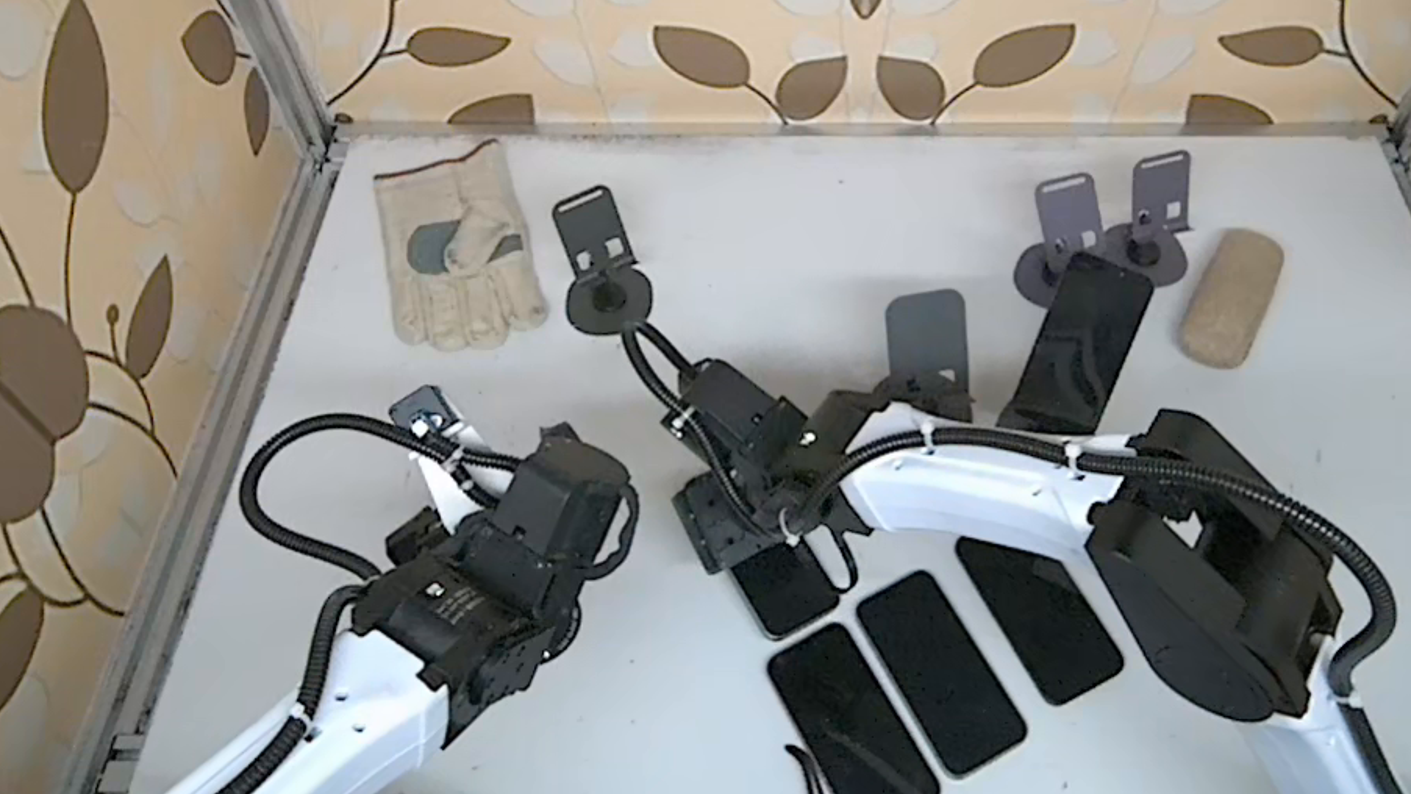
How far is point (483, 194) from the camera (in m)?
1.167
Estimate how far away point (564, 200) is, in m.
1.012
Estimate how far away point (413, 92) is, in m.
1.234
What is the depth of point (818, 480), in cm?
67.2
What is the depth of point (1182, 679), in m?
0.549
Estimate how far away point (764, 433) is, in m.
0.745
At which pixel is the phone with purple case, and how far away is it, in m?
(853, 735), 1.048 m
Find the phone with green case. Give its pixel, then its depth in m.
(913, 625), 0.889 m
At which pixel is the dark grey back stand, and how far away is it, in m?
(610, 293), 1.097 m
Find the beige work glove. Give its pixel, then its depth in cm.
(453, 233), 112.7 cm
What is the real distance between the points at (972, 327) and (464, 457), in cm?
43.2
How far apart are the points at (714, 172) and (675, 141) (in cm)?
5.6
